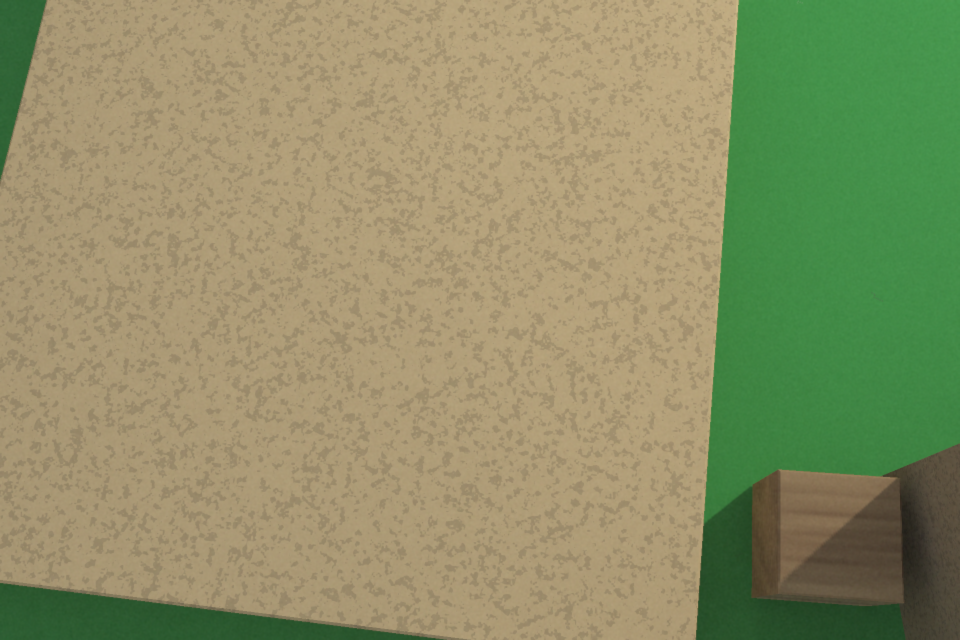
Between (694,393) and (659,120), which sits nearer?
(694,393)

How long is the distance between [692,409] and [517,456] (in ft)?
0.172

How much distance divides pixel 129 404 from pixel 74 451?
2.0cm

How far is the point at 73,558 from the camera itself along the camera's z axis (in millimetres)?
313

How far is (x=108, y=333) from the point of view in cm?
33.1

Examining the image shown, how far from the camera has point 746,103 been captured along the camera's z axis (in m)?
0.396

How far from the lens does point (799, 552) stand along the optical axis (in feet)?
1.045

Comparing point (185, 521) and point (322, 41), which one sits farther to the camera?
point (322, 41)

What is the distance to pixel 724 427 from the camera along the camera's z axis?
0.364m

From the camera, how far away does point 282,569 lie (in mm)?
312

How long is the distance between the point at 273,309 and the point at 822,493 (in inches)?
6.67

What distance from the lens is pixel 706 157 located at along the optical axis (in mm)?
343

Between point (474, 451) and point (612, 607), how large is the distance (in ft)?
0.189

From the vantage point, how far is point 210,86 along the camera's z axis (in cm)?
35.3

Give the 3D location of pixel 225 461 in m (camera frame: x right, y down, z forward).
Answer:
(-0.073, 0.041, 0.320)

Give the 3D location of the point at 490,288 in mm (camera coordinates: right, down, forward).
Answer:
(3, -9, 333)

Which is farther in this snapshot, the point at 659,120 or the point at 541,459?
the point at 659,120

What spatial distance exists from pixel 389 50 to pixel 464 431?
125mm

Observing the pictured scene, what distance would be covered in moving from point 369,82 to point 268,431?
0.114 metres

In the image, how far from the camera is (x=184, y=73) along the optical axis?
0.354 meters

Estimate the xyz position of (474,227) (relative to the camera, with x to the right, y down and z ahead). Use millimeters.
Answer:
(-2, -28, 338)
